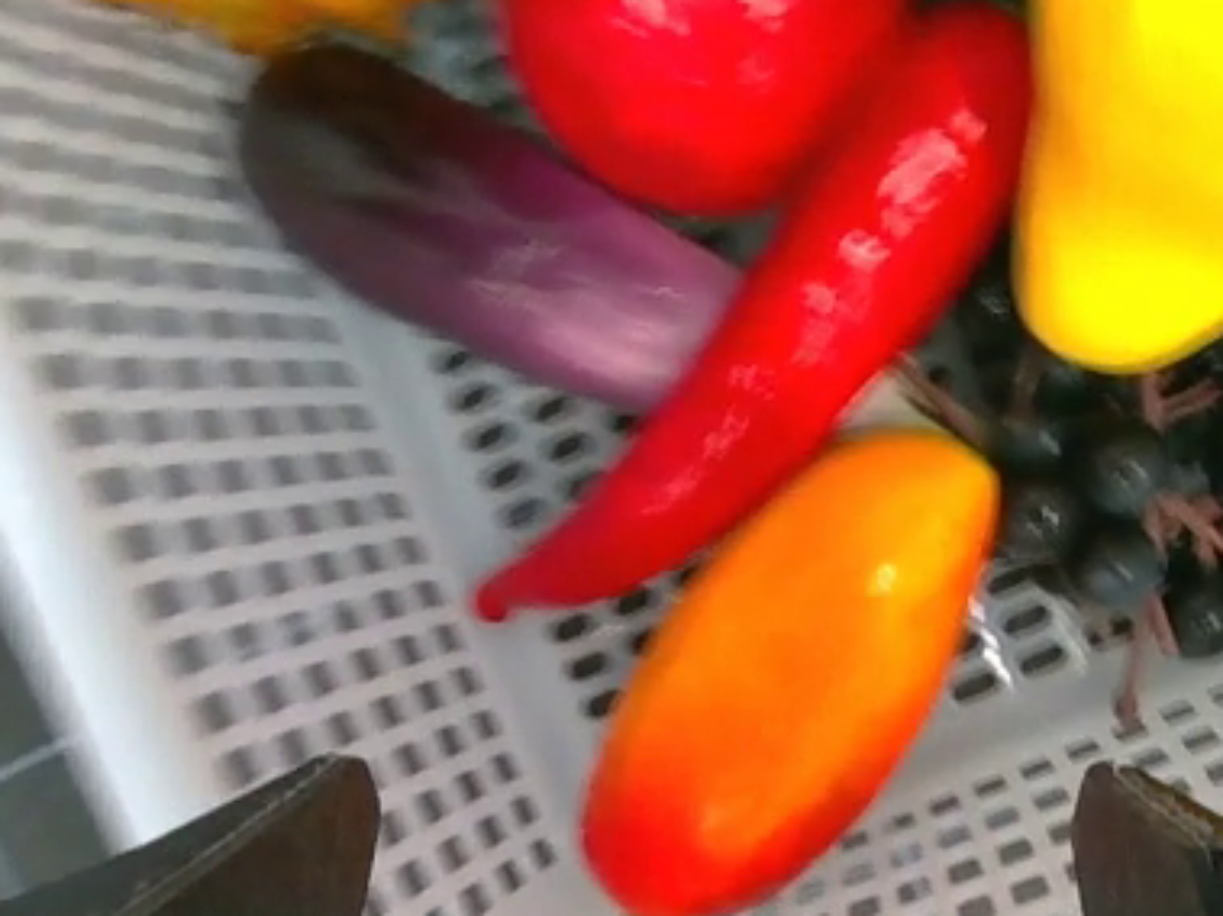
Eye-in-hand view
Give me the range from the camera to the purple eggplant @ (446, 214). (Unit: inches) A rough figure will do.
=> Approx. 9 in.
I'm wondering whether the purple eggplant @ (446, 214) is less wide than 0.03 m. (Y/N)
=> N.
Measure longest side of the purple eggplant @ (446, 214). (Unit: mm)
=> Approx. 103 mm.
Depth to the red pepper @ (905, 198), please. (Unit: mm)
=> Approx. 209 mm.
